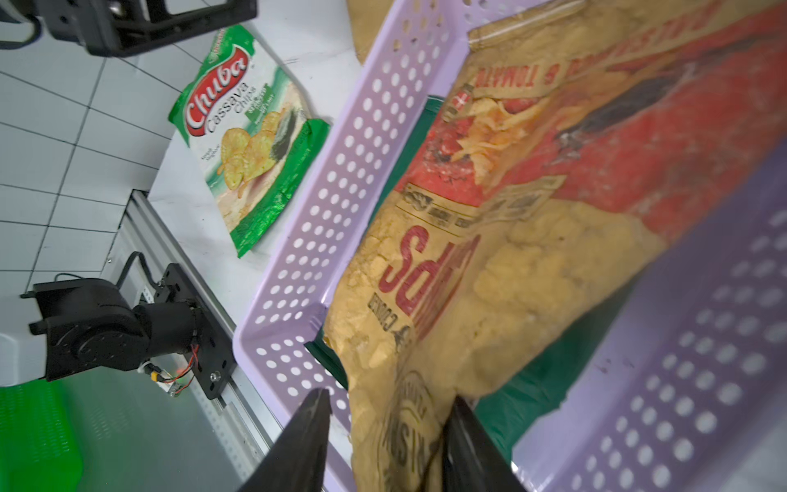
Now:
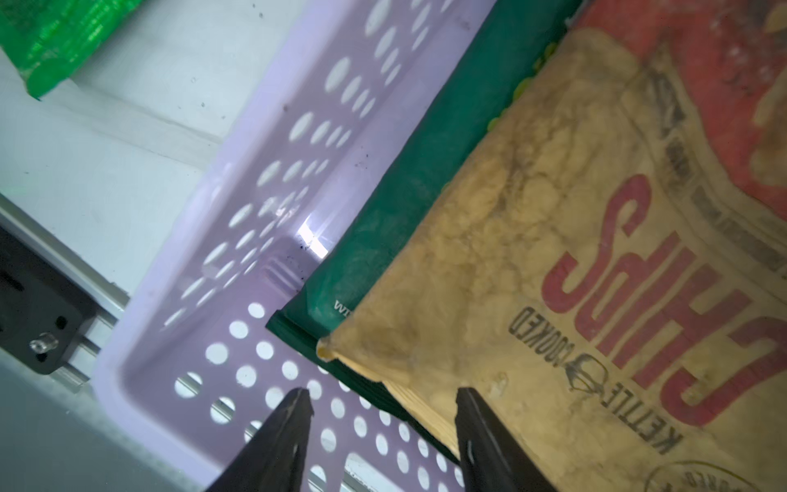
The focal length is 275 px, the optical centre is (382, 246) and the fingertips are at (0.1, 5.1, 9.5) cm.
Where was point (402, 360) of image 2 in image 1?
[338, 339]
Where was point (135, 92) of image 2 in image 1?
[269, 250]
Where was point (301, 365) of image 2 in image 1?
[314, 365]
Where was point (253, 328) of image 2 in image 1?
[295, 344]
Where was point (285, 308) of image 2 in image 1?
[315, 339]
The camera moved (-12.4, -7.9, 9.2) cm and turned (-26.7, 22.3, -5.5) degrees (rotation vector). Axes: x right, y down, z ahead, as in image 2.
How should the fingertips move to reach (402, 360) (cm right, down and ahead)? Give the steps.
In image 1: (338, 339)
Lens distortion: small
Corrected for the turn = (338, 339) rotated by (26.7, -22.3, 5.5) degrees = (214, 199)
Parallax in x = 214 - 402 = -188 px
Pixels from centre = 214 - 382 = -168 px
Depth = (focal length * move right - pixels from centre * move ahead) / parallax = (275 * (-12.4) - (-168) * 9.2) / (-188) = (-3410 - (-1545.6)) / (-188) = -1864.4 / (-188) = 9.9 cm
Right of the camera ~ 0.7 cm
Down from the camera ~ 3.8 cm
Offset = (right, down, depth) - fingertips = (0.7, 3.8, 9.9) - (0.1, 5.1, 9.5) = (0.6, -1.3, 0.4) cm
Would closing now pinch that exact spot? maybe
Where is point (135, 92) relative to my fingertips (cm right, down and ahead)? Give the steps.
In image 1: (269, 250)
Lens distortion: small
Corrected for the turn = (269, 250) rotated by (26.7, -22.3, 5.5) degrees = (84, 64)
Parallax in x = 84 - 135 = -51 px
Pixels from centre = 84 - 382 = -298 px
Depth = (focal length * move right - pixels from centre * move ahead) / parallax = (275 * (-12.4) - (-298) * 9.2) / (-51) = (-3410 - (-2741.6)) / (-51) = -668.4 / (-51) = 13.1 cm
Right of the camera ~ -11.8 cm
Down from the camera ~ -6.8 cm
Offset = (right, down, depth) - fingertips = (-11.8, -6.8, 13.1) - (0.1, 5.1, 9.5) = (-11.9, -11.9, 3.6) cm
Would closing now pinch that exact spot? no
